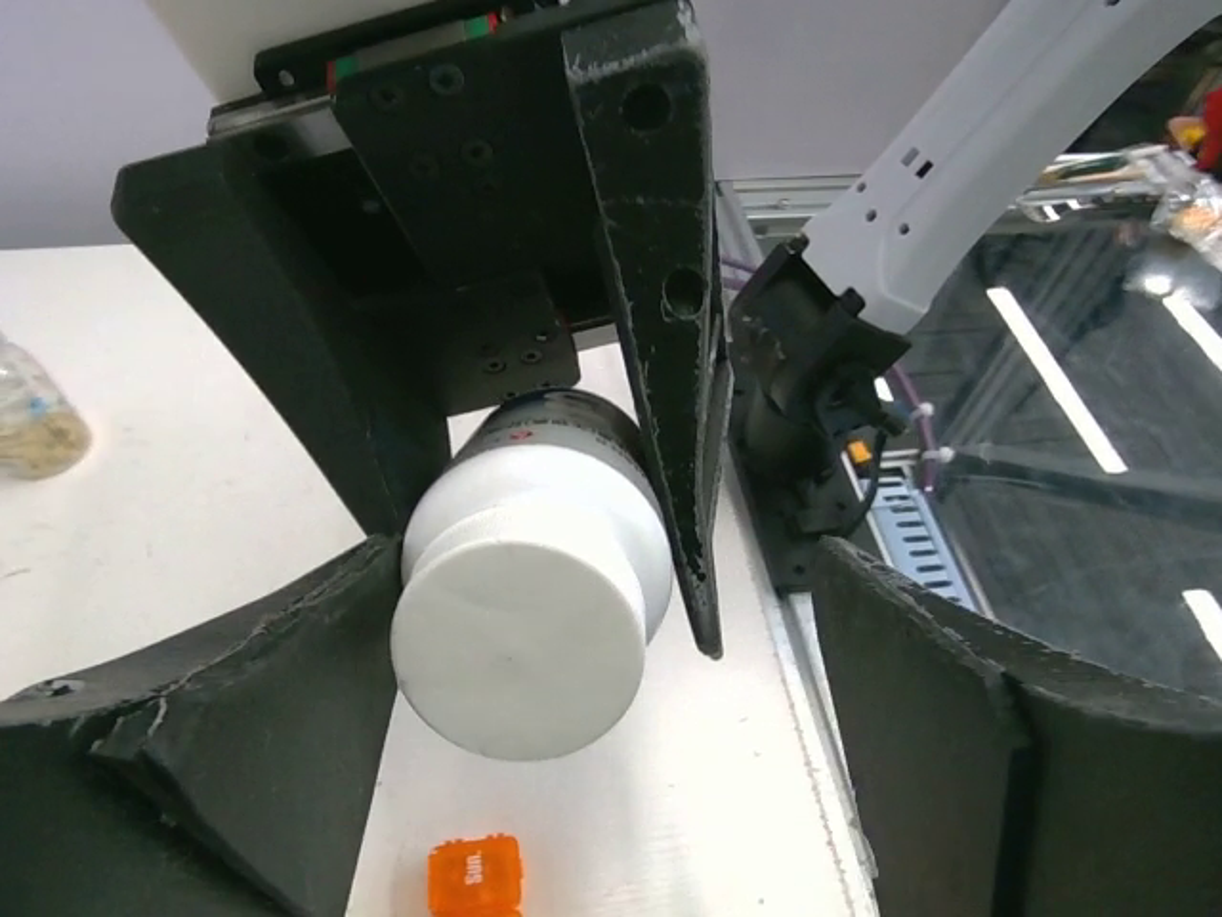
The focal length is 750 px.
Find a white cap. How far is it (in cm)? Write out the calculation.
Pixel: (520, 619)
Opposite edges: (519, 501), (519, 759)
Apparent size = 759 - 501 = 258 px
True size: about 4.1 cm
Distance = focal length * true size / apparent size = 750 * 4.1 / 258 = 11.9 cm
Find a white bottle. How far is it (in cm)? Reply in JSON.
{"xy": [537, 553], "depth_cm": 10.7}
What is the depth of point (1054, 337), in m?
0.584
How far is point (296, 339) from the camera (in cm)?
13.7
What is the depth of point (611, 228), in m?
0.128
